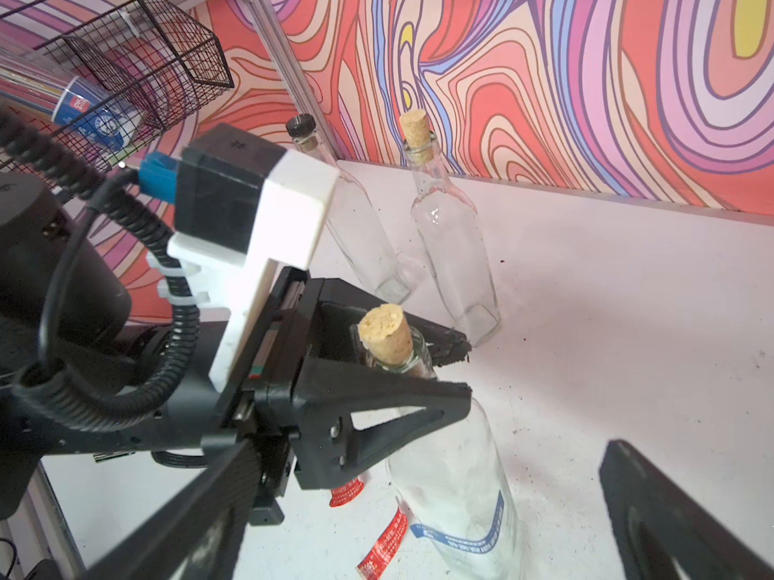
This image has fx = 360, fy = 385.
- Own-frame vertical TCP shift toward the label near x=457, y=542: Down
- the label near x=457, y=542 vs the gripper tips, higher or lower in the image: Lower
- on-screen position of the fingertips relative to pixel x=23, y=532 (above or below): Above
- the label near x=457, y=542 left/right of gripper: Right
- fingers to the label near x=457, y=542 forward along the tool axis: 71 millimeters
